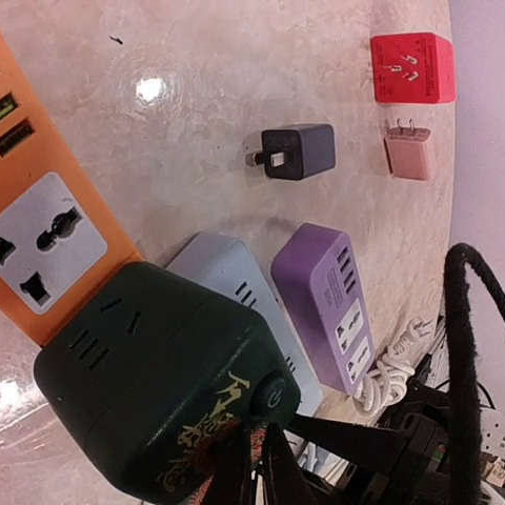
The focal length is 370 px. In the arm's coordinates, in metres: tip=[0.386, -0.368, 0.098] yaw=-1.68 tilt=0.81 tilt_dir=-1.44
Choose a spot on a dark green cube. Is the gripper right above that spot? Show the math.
Dark green cube: at (166, 389)
Where the gripper would land: (106, 327)
Error right in the image ≈ -0.020 m (measured parallel to the ground, though from here the point appears right of the landing spot)
Error up in the image ≈ 0.023 m (measured parallel to the ground, though from here the point appears below the landing spot)
Image right, in the arm's axes = (cos(yaw), sin(yaw)) = (cos(-1.68), sin(-1.68)) = (-0.109, -0.994)
Image up, in the arm's axes = (-sin(yaw), cos(yaw)) = (0.994, -0.109)
Move = error right × image right + error up × image up = -0.020 × (-0.109, -0.994) + 0.023 × (0.994, -0.109) = (0.025, 0.017) m
Target = tip + move = (0.386, -0.368) + (0.025, 0.017) = (0.411, -0.351) m
Length of the move = √(0.025² + 0.017²) = 0.030 m
Lined up (within 0.02 m)? 0.030 ≥ 0.02, so no
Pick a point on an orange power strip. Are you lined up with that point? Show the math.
Orange power strip: at (8, 199)
Where the gripper would land: (106, 327)
Error right in the image ≈ -0.040 m
Error up in the image ≈ 0.067 m
Image right, in the arm's axes = (cos(yaw), sin(yaw)) = (cos(-1.68), sin(-1.68)) = (-0.109, -0.994)
Image up, in the arm's axes = (-sin(yaw), cos(yaw)) = (0.994, -0.109)
Move = error right × image right + error up × image up = -0.040 × (-0.109, -0.994) + 0.067 × (0.994, -0.109) = (0.071, 0.032) m
Target = tip + move = (0.386, -0.368) + (0.071, 0.032) = (0.457, -0.336) m
Length of the move = √(0.071² + 0.032²) = 0.078 m
Lined up (within 0.02 m)? 0.078 ≥ 0.02, so no
